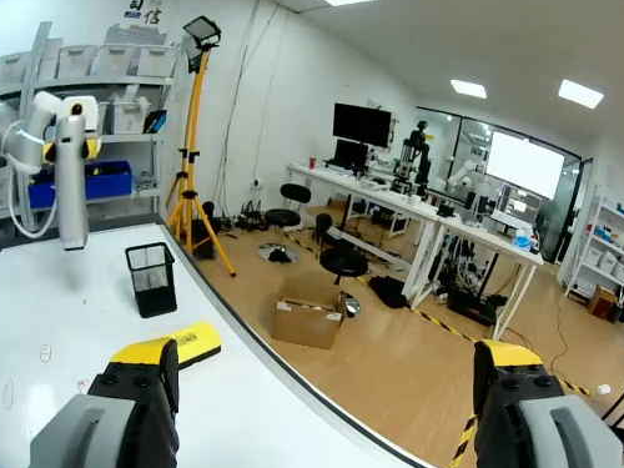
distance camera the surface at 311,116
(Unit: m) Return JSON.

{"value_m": 3.266}

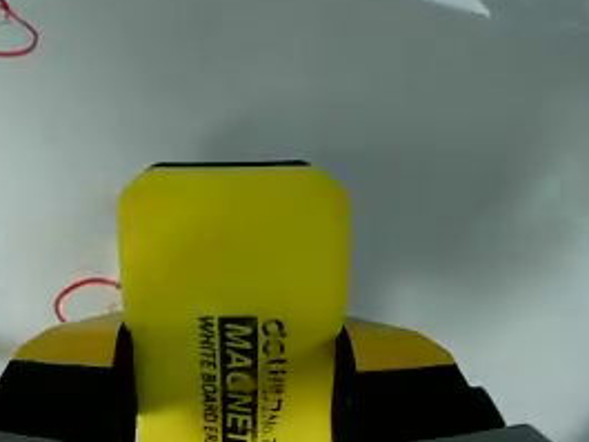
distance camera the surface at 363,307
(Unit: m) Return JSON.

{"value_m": 0.167}

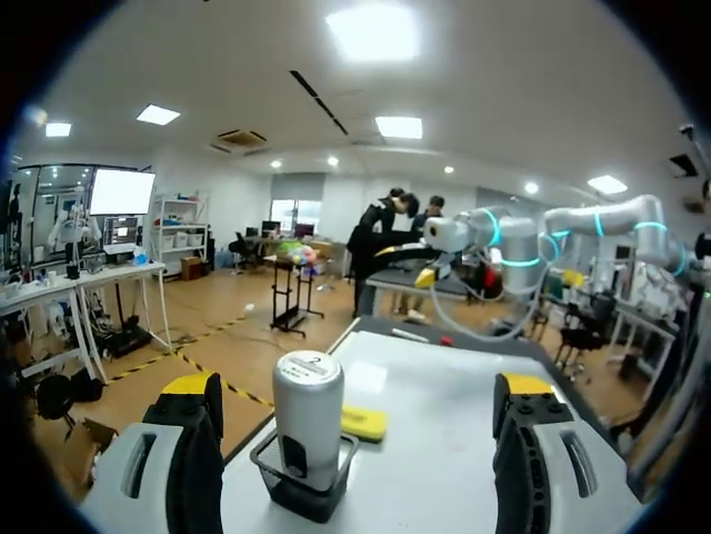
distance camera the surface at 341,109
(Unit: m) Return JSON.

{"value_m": 2.422}

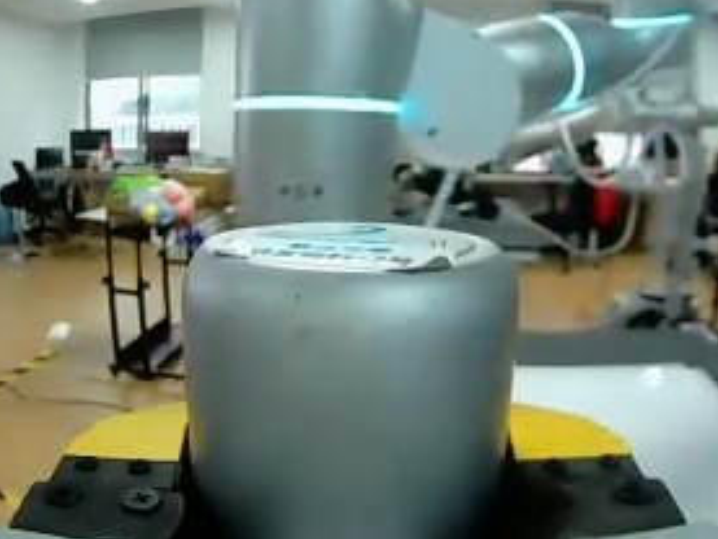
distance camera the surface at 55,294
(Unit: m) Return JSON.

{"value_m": 3.361}

